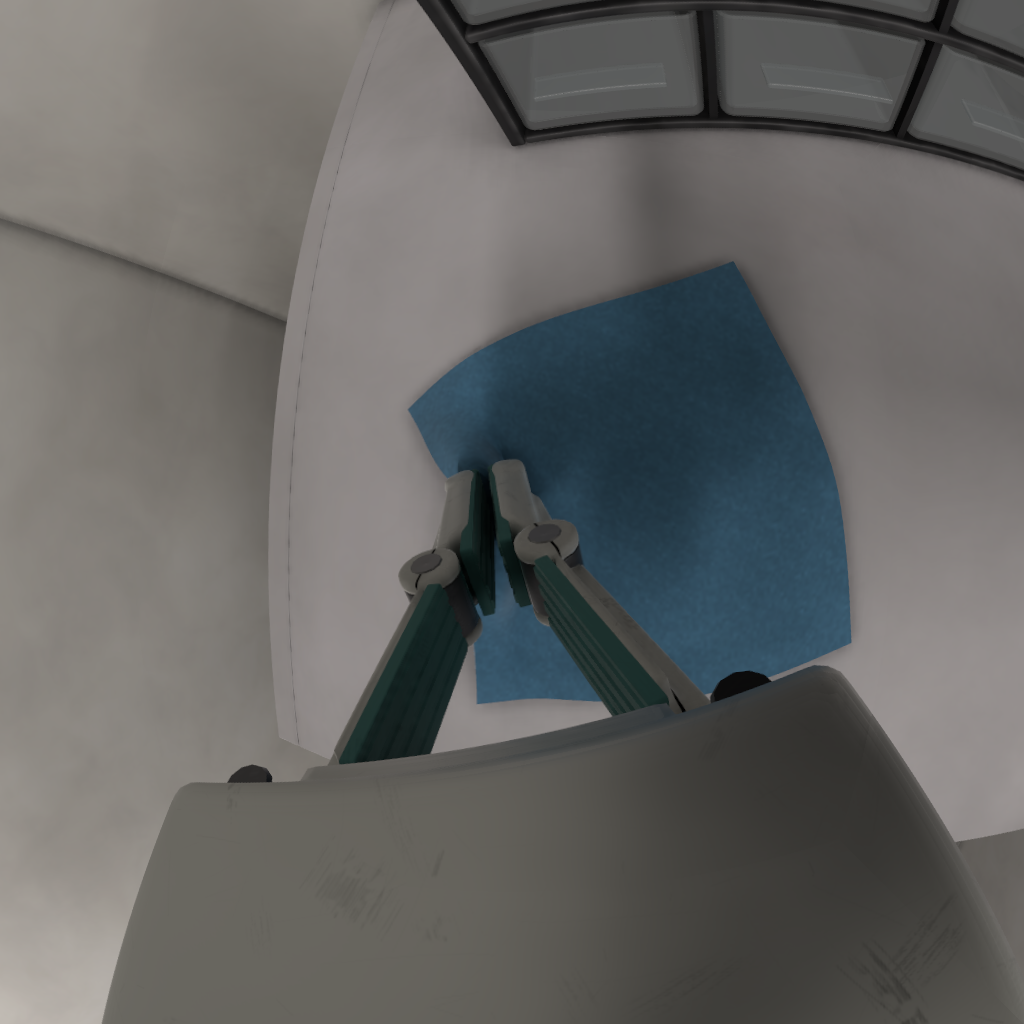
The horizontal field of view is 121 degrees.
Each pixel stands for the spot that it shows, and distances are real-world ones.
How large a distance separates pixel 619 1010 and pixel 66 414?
998 millimetres

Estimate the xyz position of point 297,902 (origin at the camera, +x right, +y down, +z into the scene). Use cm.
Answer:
(-2.3, 4.2, 3.6)

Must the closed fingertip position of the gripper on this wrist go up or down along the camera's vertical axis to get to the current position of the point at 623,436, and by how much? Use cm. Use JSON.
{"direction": "up", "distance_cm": 2.9}

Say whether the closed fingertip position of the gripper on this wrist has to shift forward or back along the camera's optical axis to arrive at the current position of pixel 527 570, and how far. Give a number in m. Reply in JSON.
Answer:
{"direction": "back", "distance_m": 0.049}

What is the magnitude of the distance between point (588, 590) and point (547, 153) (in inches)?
8.50

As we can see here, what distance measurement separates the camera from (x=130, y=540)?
2.424ft

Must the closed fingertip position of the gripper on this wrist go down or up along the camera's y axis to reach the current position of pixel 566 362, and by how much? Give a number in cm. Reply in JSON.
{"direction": "up", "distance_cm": 6.1}

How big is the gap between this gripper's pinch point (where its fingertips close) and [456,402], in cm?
5.8

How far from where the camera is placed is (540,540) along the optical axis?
12.2cm

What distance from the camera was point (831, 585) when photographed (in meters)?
0.15

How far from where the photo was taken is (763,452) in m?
0.16

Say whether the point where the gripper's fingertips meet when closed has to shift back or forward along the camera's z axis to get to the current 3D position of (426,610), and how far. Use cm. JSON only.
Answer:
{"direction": "back", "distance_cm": 6.2}

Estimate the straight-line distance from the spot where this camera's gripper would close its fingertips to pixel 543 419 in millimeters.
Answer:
47

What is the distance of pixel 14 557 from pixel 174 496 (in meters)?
0.38

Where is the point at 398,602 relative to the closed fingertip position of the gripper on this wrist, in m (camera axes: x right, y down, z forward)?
(-0.047, 0.042, 0.049)

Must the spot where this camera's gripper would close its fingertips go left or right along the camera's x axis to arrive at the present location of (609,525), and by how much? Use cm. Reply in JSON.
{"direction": "right", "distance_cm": 4.5}

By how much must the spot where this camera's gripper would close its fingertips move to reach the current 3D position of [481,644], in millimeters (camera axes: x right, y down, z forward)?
(-5, 53, 17)

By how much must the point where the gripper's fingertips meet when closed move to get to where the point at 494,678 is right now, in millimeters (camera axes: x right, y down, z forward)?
(0, 68, 19)

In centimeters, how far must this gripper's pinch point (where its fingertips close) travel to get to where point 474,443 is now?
3.5

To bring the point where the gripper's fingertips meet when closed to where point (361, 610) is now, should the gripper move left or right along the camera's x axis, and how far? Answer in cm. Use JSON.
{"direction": "left", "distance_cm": 6.8}
